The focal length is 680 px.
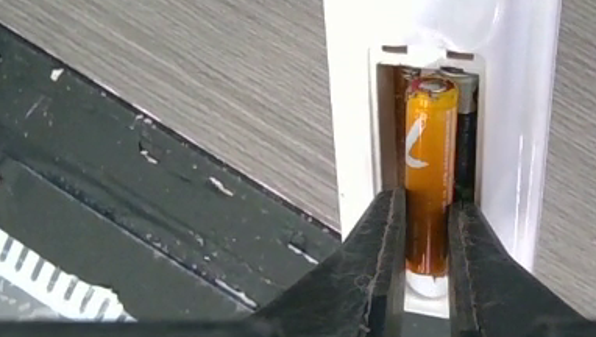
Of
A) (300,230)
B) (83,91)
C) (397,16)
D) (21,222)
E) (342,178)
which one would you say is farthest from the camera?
(21,222)

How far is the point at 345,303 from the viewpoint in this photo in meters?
0.089

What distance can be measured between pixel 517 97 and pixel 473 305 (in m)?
0.059

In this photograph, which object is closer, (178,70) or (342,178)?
(342,178)

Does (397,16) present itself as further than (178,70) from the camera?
No

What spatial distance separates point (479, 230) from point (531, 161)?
31 mm

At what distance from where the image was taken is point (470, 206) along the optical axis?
0.132 m

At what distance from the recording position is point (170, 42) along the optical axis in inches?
14.58

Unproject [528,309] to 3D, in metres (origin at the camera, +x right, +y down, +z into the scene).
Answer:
(0.029, 0.018, 0.082)

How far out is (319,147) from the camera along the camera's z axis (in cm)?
35.3

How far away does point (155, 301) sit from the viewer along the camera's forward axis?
0.398 metres

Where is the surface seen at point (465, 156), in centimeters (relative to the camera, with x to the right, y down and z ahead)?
(3.6, -0.2, 14.0)

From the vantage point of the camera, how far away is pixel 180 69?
371mm

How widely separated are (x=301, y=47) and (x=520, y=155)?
0.728 feet

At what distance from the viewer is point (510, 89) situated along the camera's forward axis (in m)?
0.129

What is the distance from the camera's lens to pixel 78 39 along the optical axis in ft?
1.272

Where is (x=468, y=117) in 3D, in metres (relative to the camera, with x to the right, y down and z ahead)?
(0.035, -0.010, 0.135)

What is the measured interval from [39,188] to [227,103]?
0.120 metres

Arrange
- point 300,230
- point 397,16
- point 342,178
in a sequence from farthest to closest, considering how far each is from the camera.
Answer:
point 300,230 → point 342,178 → point 397,16

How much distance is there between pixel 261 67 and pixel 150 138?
73mm

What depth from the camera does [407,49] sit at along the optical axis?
0.432 ft

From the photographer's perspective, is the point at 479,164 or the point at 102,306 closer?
the point at 479,164

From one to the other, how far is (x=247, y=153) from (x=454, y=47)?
0.246 metres
